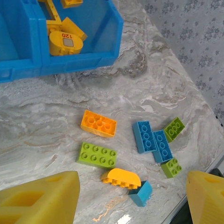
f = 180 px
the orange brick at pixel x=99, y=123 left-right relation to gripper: left
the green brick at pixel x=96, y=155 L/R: left
